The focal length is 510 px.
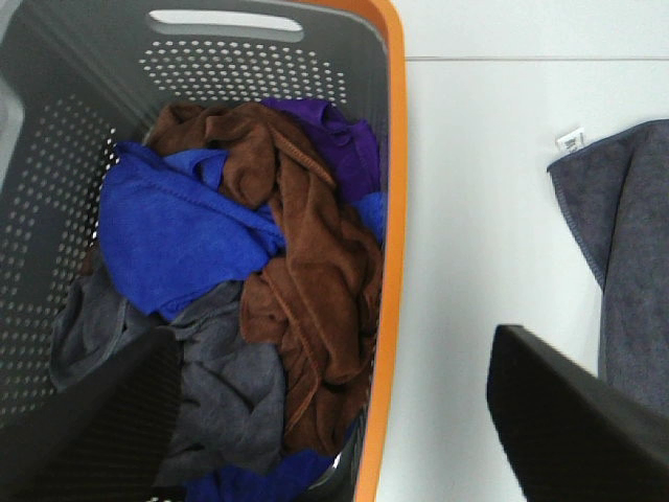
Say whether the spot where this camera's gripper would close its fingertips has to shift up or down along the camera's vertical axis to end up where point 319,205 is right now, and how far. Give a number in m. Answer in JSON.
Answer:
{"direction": "up", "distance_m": 0.049}

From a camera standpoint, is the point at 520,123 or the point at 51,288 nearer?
the point at 51,288

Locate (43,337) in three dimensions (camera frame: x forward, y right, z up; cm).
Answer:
(38.5, -21.3, -8.0)

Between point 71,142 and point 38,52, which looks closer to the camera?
point 38,52

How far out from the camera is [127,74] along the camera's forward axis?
0.430m

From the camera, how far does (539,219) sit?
1.517ft

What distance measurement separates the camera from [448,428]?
0.424m

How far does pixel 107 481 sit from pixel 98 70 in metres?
0.395

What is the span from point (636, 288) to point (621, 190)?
89mm

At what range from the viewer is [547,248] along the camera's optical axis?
0.455 m

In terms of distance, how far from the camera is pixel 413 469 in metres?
0.419

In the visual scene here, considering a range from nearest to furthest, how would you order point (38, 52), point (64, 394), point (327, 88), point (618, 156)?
point (64, 394) → point (38, 52) → point (327, 88) → point (618, 156)

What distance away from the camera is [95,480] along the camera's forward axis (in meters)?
0.081

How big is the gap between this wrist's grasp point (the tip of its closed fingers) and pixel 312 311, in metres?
0.257

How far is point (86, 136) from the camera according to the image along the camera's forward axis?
0.416 meters

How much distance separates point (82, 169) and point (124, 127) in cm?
6.6

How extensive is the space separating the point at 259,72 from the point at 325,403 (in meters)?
0.266

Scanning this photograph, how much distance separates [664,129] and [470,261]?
20.8 centimetres

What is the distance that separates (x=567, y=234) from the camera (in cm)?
45.7

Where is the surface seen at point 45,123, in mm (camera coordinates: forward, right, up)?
(369, -203, 74)

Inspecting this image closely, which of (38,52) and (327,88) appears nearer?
(38,52)

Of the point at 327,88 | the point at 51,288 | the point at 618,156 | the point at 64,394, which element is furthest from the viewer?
the point at 618,156

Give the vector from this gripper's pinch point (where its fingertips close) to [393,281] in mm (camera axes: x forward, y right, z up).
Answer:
(146, 32, 4)

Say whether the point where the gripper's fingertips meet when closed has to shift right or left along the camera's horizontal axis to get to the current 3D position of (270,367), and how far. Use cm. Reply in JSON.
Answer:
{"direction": "left", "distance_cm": 4.6}

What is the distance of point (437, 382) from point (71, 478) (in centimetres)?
39.3

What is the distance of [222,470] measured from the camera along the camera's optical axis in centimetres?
37.2

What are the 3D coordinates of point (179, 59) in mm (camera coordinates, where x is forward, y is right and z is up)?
(419, -124, 137)
